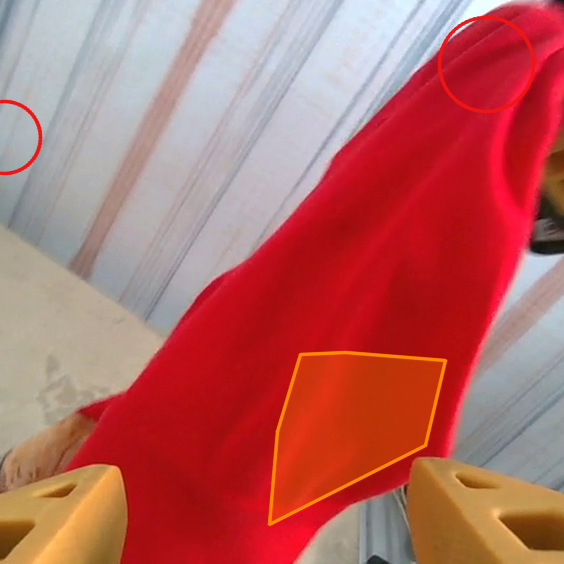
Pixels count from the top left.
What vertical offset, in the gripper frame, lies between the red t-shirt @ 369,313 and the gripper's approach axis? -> up 16 millimetres
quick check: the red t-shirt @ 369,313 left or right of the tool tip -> right
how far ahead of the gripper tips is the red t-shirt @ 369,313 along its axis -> 37 millimetres
